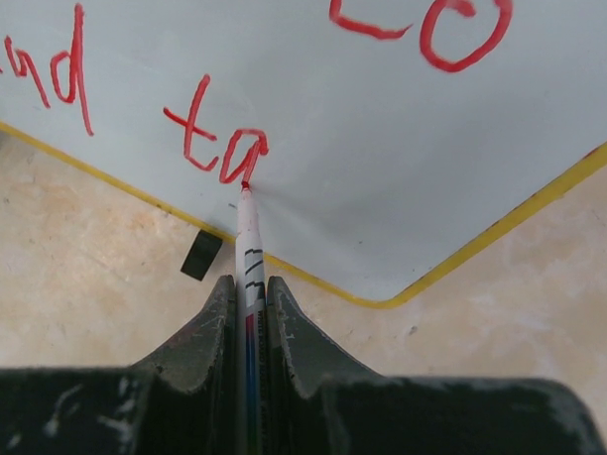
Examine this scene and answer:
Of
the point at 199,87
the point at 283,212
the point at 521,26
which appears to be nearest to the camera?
the point at 521,26

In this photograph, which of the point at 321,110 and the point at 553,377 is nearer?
the point at 321,110

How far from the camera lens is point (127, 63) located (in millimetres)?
156

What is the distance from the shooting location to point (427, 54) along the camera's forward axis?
0.405 feet

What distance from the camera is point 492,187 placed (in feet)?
0.49

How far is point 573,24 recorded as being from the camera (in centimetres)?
10.9

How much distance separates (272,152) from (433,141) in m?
0.06

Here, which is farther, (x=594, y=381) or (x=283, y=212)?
(x=594, y=381)

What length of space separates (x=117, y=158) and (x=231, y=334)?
0.14 m

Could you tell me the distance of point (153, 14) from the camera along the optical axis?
5.44 inches

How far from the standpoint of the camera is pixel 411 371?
0.26 metres

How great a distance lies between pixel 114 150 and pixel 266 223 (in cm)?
7.9

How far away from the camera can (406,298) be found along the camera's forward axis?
215 mm

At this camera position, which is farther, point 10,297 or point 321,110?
point 10,297

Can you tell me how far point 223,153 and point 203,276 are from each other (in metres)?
0.07

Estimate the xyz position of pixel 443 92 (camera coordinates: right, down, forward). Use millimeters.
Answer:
(41, -40, 130)

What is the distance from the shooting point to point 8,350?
232mm

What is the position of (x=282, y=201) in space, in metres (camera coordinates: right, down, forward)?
(-0.010, -0.011, 0.188)

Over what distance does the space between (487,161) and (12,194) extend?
241 mm

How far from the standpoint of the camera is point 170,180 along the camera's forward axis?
0.20 m

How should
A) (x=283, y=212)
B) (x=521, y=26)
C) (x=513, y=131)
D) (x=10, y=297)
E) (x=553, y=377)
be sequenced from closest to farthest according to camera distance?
(x=521, y=26) → (x=513, y=131) → (x=283, y=212) → (x=10, y=297) → (x=553, y=377)

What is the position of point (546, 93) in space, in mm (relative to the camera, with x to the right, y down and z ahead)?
(66, -37, 122)
